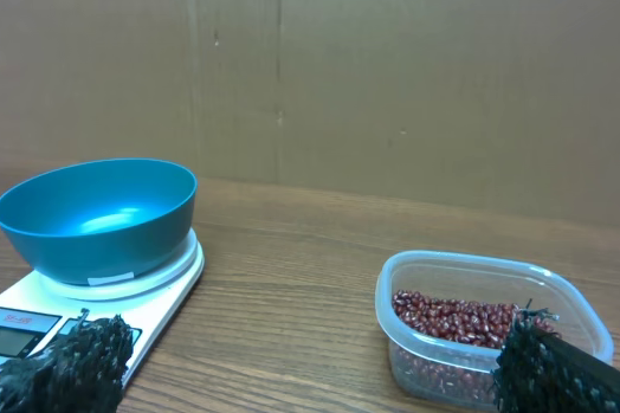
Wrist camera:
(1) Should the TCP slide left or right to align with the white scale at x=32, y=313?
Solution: left
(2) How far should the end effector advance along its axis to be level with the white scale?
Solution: ~18.0 cm
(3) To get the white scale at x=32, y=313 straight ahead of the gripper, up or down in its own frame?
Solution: down
